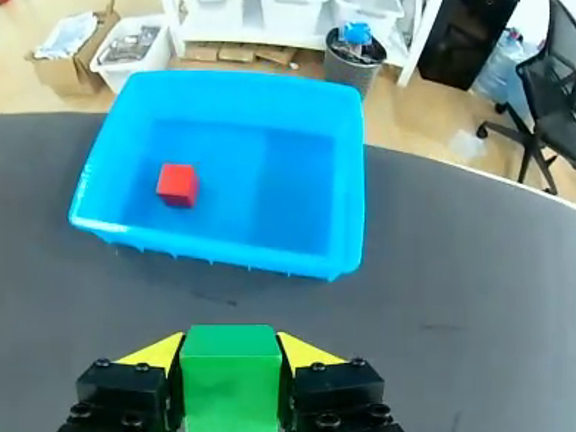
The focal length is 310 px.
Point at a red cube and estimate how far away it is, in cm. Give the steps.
Location: (178, 184)
Endpoints: (175, 206), (180, 165)
Size in the image = sqrt((180 - 175)^2 + (206 - 165)^2) = 41 px
Physical size: about 3.7 cm
Distance = focal length * physical size / size in the image = 310 * 3.7 / 41 = 28.0 cm
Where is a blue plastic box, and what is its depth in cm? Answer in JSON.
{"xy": [272, 143], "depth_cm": 30.8}
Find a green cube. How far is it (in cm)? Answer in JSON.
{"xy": [229, 363], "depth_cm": 9.2}
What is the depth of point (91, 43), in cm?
114.1
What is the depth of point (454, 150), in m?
1.122
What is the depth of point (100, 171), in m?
0.253
